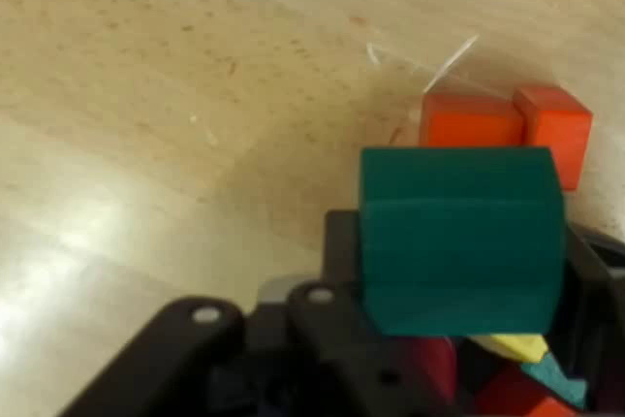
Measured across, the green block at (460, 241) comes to 0.043 metres.
